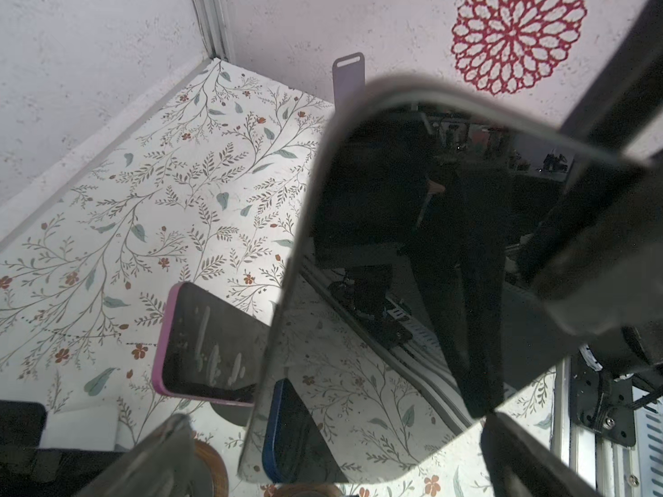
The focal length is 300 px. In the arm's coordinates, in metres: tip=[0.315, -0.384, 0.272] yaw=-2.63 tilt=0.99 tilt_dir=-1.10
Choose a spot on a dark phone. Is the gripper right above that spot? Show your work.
Dark phone: pixel (213, 338)
Going straight down, the gripper lands at: (321, 440)
Gap right in the picture: about -0.086 m
Gap up in the picture: about 0.063 m
Picture right, in the arm's axes = (cos(yaw), sin(yaw)) = (cos(-2.63), sin(-2.63)) = (-0.872, -0.490)
Picture up, in the arm's axes = (-sin(yaw), cos(yaw)) = (0.490, -0.872)
Move = gap right * picture right + gap up * picture up = -0.086 * (-0.872, -0.490) + 0.063 * (0.490, -0.872) = (0.106, -0.013) m
Goal = tip + move = (0.315, -0.384) + (0.106, -0.013) = (0.421, -0.397) m
Length of the move = sqrt(0.106^2 + (-0.013)^2) = 0.107 m
Lined up (within 0.02 m)? 0.107 >= 0.02, so no
